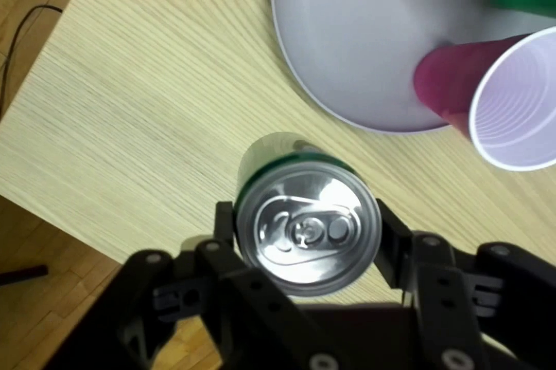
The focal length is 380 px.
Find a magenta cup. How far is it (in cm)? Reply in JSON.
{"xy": [484, 81], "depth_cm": 24.0}
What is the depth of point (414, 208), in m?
0.410
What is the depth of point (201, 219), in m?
0.416
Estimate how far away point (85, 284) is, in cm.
133.8
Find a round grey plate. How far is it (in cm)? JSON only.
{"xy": [355, 42], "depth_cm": 33.6}
